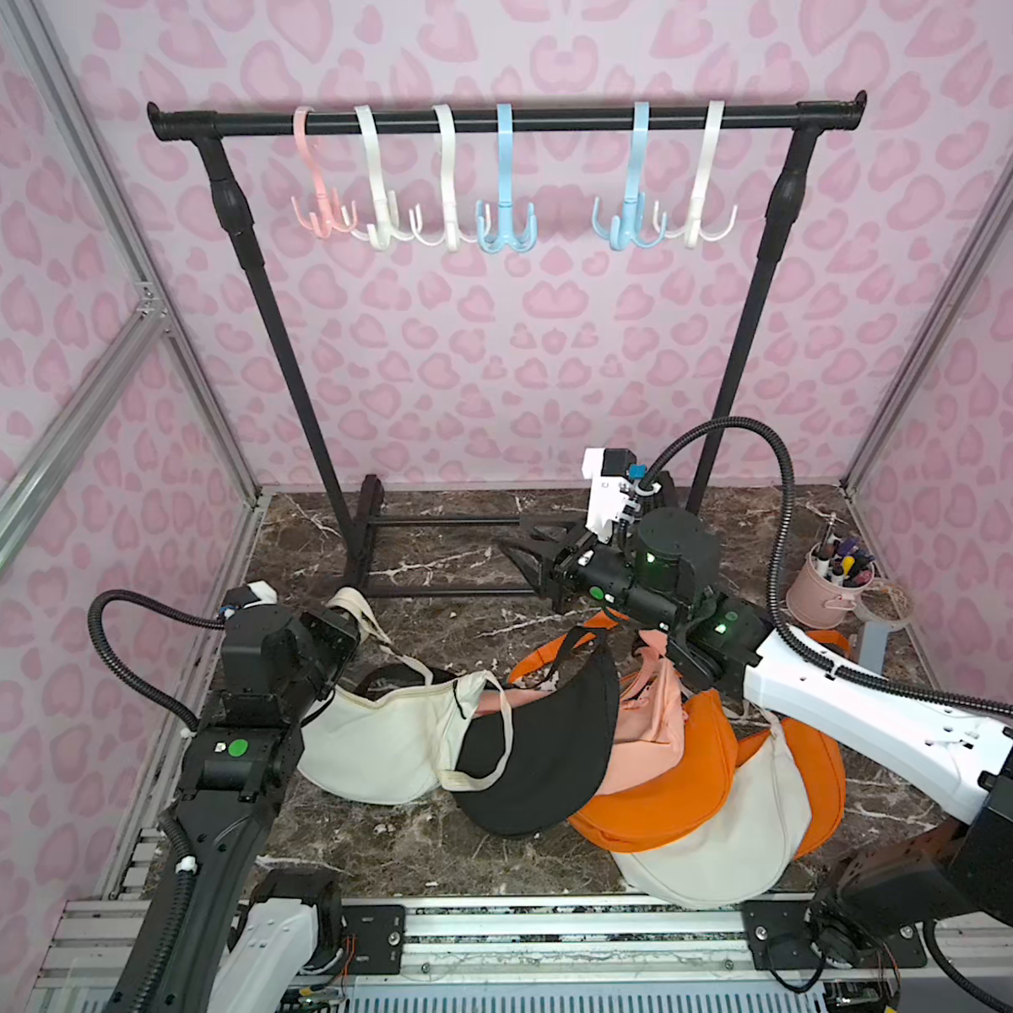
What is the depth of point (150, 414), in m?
0.965
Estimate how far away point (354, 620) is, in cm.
73.9
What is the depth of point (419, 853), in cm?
81.3
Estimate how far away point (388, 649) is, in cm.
76.6
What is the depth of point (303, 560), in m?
1.125
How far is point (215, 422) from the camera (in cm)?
111.2
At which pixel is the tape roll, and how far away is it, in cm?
(888, 602), 105.9 cm
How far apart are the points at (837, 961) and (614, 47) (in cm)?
109.2
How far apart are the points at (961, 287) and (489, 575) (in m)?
0.844
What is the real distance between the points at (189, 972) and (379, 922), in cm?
38.0
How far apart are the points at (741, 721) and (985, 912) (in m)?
0.459
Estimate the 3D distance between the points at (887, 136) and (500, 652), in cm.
88.2
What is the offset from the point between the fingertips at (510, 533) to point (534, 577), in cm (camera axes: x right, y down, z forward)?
2.6, 4.8, -2.9
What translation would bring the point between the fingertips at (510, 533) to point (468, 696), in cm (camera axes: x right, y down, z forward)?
-5.7, 21.2, 12.4
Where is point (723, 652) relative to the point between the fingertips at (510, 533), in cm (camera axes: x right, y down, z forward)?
18.5, 10.4, -15.7
